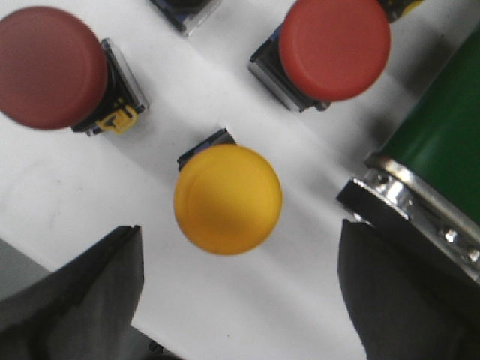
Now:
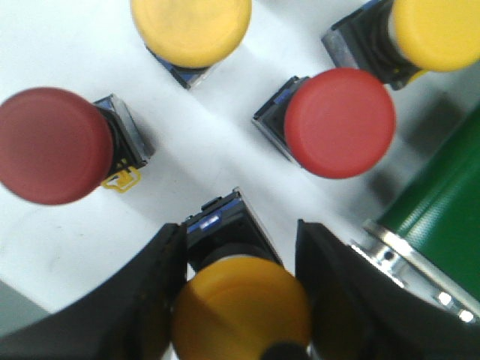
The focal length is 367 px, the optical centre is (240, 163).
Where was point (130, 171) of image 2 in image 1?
[127, 111]
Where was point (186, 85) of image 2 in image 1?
[181, 27]
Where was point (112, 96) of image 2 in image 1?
[109, 39]
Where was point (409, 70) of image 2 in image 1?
[402, 2]
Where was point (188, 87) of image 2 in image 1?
[183, 29]
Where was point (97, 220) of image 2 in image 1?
[97, 173]
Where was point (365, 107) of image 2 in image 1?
[362, 22]
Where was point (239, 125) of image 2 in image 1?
[236, 73]
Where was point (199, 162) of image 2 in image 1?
[197, 112]
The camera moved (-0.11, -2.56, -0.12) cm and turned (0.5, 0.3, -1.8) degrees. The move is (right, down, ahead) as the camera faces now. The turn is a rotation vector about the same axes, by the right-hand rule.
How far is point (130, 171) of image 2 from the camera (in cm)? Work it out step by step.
Match in image 1: (127, 111)
Lens distortion: small
With the camera's turn undone = (127, 111) rotated by (-0.5, -0.3, 1.8) degrees = (127, 111)
Disparity in y = 111 - 171 = -60 px
Pixels from centre = 111 - 163 = -52 px
Depth = (focal length * move down - pixels from centre * move ahead) / disparity = (367 * (-2.56) - (-52) * (-0.12)) / (-60) = (-939.52 - 6.24) / (-60) = -945.76 / (-60) = 15.8 cm
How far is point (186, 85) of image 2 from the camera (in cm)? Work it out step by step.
Match in image 1: (181, 27)
Lens distortion: small
With the camera's turn undone = (181, 27) rotated by (-0.5, -0.3, 1.8) degrees = (183, 29)
Disparity in y = 29 - 85 = -56 px
Pixels from centre = 29 - 163 = -134 px
Depth = (focal length * move down - pixels from centre * move ahead) / disparity = (367 * (-2.56) - (-134) * (-0.12)) / (-56) = (-939.52 - 16.08) / (-56) = -955.6 / (-56) = 17.1 cm
